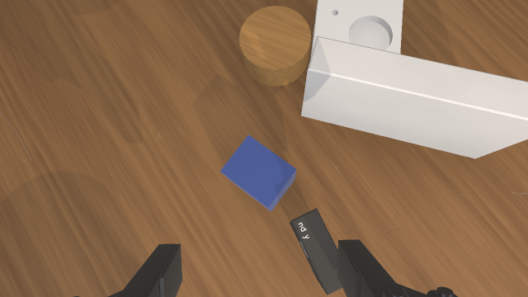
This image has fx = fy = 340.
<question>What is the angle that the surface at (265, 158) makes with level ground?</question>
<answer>about 0°</answer>
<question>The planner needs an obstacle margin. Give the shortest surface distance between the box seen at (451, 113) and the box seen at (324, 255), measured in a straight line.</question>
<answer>about 0.061 m</answer>
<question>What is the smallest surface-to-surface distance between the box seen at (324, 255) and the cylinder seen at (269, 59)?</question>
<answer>about 0.089 m</answer>
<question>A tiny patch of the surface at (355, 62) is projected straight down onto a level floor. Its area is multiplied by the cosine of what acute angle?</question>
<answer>about 0°</answer>
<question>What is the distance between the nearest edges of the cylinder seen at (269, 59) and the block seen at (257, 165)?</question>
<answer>about 0.048 m</answer>
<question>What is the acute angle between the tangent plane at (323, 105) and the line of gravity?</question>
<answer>about 0°</answer>
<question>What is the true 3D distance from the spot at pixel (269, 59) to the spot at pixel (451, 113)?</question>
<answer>about 0.108 m</answer>
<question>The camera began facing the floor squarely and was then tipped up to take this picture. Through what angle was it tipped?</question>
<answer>about 14°</answer>
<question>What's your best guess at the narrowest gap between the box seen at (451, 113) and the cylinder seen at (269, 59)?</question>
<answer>about 0.012 m</answer>
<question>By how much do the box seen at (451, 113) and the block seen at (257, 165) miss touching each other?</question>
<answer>about 0.038 m</answer>
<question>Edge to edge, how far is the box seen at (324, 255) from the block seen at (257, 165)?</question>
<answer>about 0.013 m</answer>
